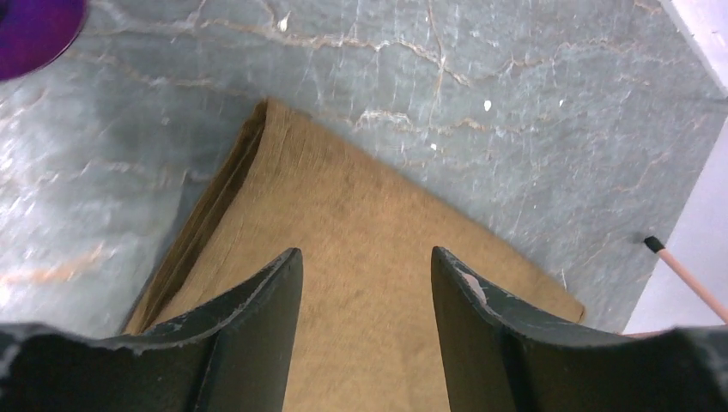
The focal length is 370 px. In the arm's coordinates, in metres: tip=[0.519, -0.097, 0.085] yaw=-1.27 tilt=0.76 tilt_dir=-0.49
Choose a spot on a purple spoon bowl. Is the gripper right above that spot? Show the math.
Purple spoon bowl: at (30, 30)
Spot straight below the gripper: (296, 204)
Offset right in the picture ≈ -0.088 m
Offset up in the picture ≈ 0.082 m
Picture right, in the arm's axes = (cos(yaw), sin(yaw)) = (cos(-1.27), sin(-1.27)) = (0.296, -0.955)
Picture up, in the arm's axes = (-sin(yaw), cos(yaw)) = (0.955, 0.296)
Move = offset right × picture right + offset up × picture up = -0.088 × (0.296, -0.955) + 0.082 × (0.955, 0.296) = (0.052, 0.108) m
New position = tip + move = (0.519, -0.097) + (0.052, 0.108) = (0.571, 0.011) m
Length of the move = √(0.052² + 0.108²) = 0.120 m
Lined up (within 0.02 m)? 0.120 ≥ 0.02, so no
